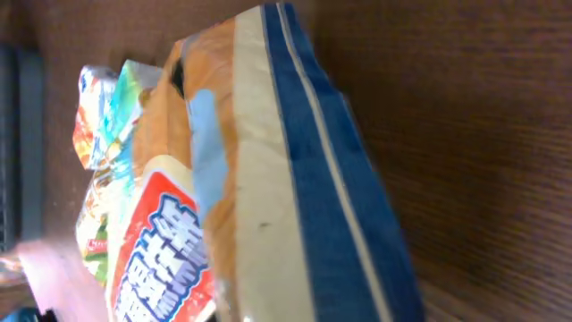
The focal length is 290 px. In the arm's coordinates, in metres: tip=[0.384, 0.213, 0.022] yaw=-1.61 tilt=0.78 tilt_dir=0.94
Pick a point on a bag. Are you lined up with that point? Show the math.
Bag: at (267, 179)
Where the gripper would land, going straight down: (332, 243)
Offset right in the picture ≈ 0.017 m, after correcting for the viewing angle (in raw pixels, the point is left of the landing spot)
Offset up in the picture ≈ 0.031 m
Picture right, in the arm's axes = (cos(yaw), sin(yaw)) = (cos(-1.61), sin(-1.61)) = (-0.039, -0.999)
Picture up, in the arm's axes = (-sin(yaw), cos(yaw)) = (0.999, -0.039)
Move = offset right · picture right + offset up · picture up = 0.017 · (-0.039, -0.999) + 0.031 · (0.999, -0.039) = (0.030, -0.018) m
Target = tip + move = (0.384, 0.213) + (0.030, -0.018) = (0.414, 0.195) m
Length of the move = √(0.030² + (-0.018)²) = 0.035 m
Lined up (within 0.02 m)? 0.035 ≥ 0.02, so no
